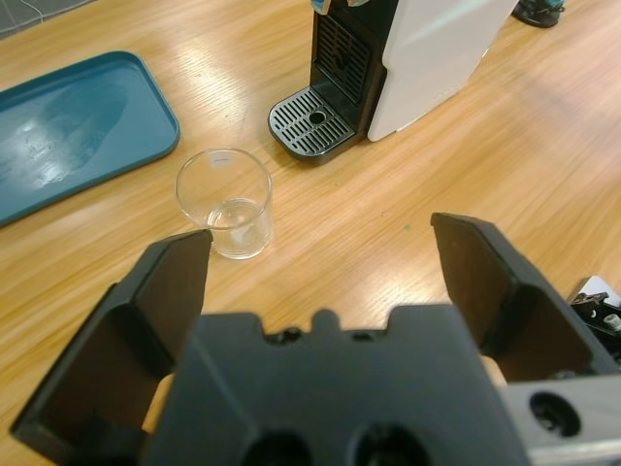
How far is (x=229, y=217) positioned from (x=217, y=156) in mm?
78

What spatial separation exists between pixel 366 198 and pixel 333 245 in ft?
0.228

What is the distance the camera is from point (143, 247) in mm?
279

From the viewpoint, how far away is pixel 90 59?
33.6 cm

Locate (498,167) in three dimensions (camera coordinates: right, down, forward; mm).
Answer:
(225, -105, 357)

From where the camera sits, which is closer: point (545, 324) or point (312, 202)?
point (545, 324)

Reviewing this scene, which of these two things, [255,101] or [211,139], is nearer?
[211,139]

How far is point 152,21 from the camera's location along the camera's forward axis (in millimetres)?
383

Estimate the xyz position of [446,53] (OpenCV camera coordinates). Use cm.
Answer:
(12.9, -19.7, 28.4)

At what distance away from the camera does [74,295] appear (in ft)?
0.848

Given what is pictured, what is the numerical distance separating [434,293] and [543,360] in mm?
235

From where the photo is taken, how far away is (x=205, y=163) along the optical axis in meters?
0.234

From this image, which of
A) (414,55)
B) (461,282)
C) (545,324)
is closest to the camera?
(545,324)

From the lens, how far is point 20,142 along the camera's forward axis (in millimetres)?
302

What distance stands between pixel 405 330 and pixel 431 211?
0.301 metres

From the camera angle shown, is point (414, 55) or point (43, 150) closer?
point (414, 55)

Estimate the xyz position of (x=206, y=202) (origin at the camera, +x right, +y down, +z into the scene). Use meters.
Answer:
(-0.112, -0.050, 0.292)

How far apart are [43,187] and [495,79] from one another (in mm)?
580

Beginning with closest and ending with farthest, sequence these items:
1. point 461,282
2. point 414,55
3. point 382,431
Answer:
point 382,431 → point 461,282 → point 414,55

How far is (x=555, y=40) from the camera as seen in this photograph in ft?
1.520

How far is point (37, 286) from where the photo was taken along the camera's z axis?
25.7 centimetres

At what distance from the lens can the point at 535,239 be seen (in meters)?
0.327

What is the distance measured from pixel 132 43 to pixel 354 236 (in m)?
0.381
